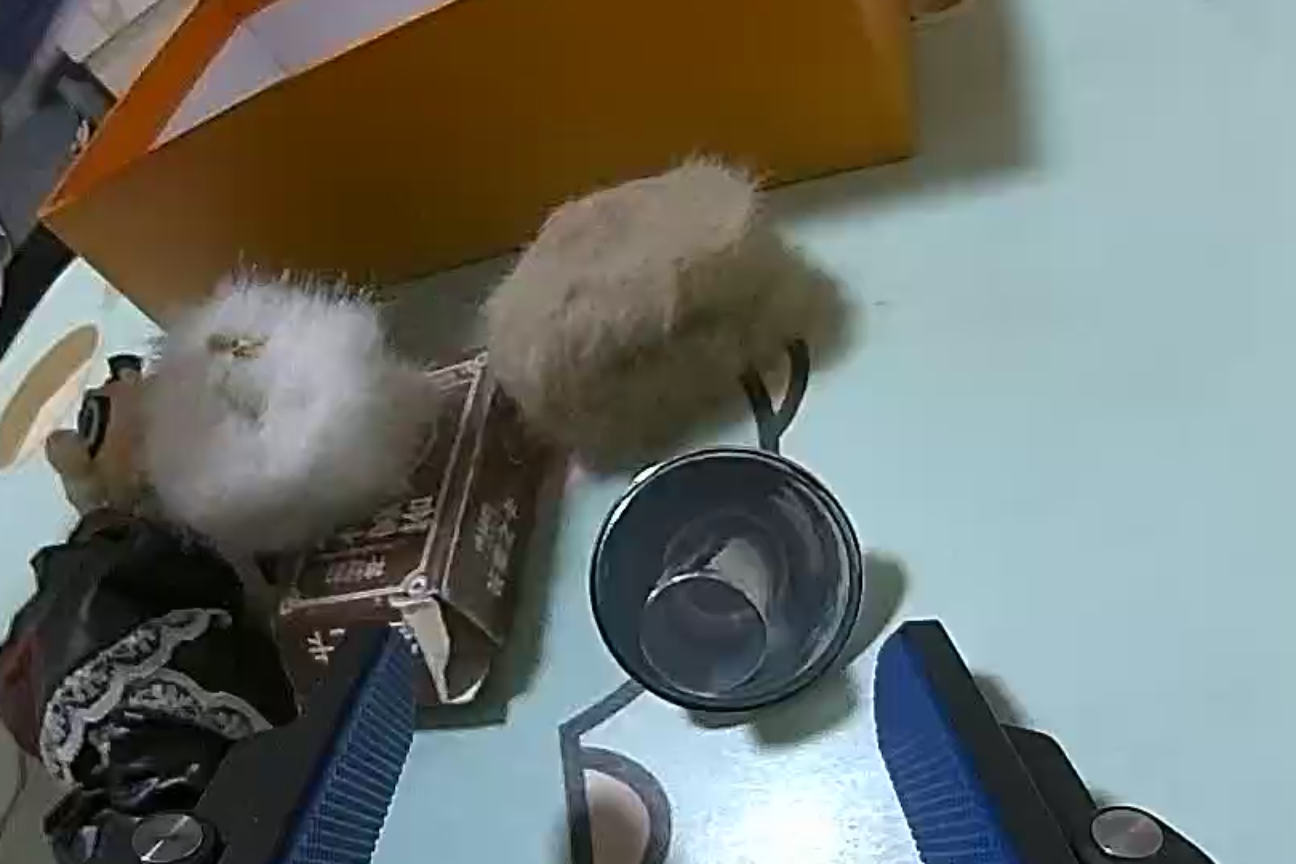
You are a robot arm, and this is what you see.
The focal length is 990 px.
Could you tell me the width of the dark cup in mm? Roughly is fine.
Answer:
Roughly 35 mm.
